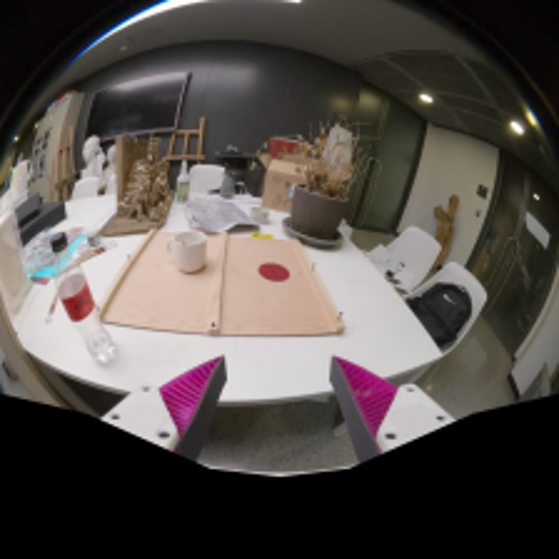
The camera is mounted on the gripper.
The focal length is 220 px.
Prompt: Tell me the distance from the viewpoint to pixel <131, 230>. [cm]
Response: 63.9 cm or so.

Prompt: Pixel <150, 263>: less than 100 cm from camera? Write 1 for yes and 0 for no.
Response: 1

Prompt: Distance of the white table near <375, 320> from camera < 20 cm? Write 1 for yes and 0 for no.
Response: 0

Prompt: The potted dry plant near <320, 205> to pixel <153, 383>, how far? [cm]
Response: Somewhere around 73.4 cm.

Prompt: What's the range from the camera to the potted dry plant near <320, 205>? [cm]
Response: 75.4 cm or so.

